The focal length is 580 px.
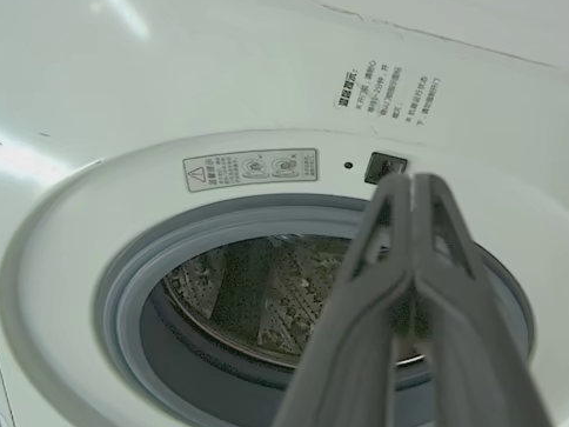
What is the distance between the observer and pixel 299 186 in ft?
1.202

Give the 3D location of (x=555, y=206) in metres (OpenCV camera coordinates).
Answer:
(0.159, -0.003, 0.320)

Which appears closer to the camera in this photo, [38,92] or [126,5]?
[126,5]

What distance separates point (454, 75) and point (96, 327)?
354 millimetres

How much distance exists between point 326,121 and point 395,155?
0.057 m

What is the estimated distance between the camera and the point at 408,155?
0.336 metres

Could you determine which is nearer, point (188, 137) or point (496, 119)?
point (496, 119)

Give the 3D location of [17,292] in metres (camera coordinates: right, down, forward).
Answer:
(-0.189, 0.055, 0.466)

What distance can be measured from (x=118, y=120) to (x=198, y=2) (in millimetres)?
86

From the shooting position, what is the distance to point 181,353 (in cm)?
58.4

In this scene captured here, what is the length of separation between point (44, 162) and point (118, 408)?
1.018 feet

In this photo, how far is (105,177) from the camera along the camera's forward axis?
1.233 feet

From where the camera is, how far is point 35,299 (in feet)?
1.559

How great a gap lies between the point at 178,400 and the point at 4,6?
37.9 centimetres

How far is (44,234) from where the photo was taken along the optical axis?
1.375 ft

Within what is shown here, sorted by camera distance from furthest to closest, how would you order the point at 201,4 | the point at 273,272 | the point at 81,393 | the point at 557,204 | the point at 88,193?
the point at 273,272
the point at 81,393
the point at 88,193
the point at 557,204
the point at 201,4

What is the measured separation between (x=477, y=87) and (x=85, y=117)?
0.207 meters

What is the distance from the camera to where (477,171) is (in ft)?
1.090

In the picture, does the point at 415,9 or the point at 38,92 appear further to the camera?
the point at 38,92

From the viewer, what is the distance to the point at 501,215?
14.04 inches

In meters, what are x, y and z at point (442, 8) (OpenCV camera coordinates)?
(0.082, -0.108, 0.288)

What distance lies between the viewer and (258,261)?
34.54 inches

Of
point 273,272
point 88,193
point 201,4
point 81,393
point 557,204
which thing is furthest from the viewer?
point 273,272
